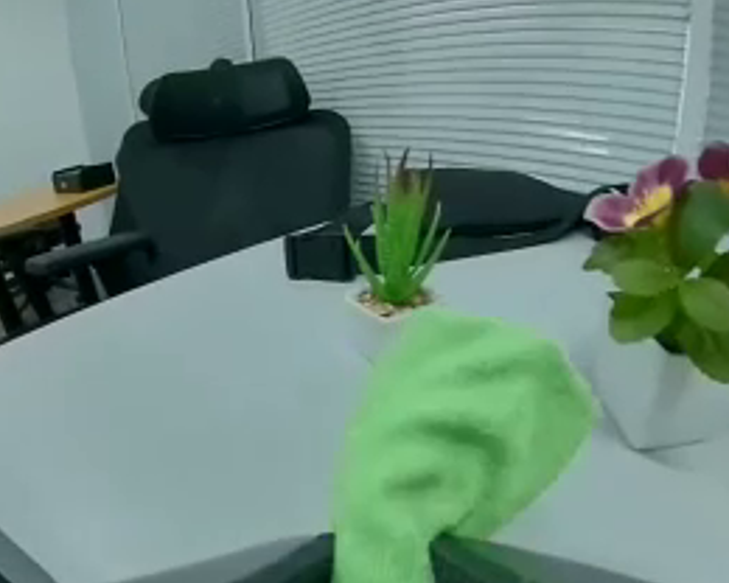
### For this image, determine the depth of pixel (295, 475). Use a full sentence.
The image puts pixel (295, 475) at a depth of 19.8cm.

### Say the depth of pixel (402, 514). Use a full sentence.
Pixel (402, 514) has a depth from the camera of 9.4cm.

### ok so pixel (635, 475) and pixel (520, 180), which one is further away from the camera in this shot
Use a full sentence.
Of the pair pixel (635, 475) and pixel (520, 180), the one farther out is pixel (520, 180).

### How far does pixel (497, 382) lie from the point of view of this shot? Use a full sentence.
The camera's distance to pixel (497, 382) comes out to 11.4cm.

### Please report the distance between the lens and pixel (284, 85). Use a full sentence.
The camera is separated from pixel (284, 85) by 91.0cm.

